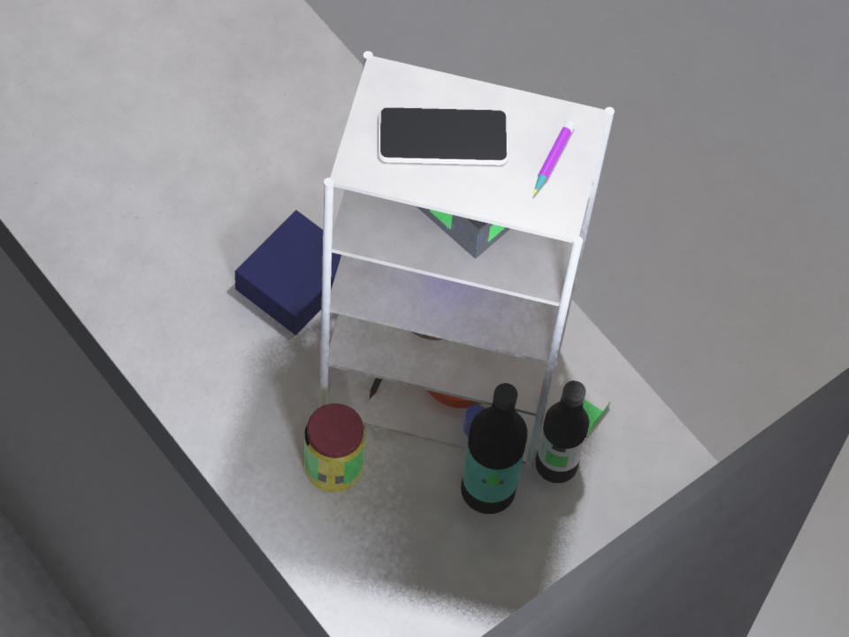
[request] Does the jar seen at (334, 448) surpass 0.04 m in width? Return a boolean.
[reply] True
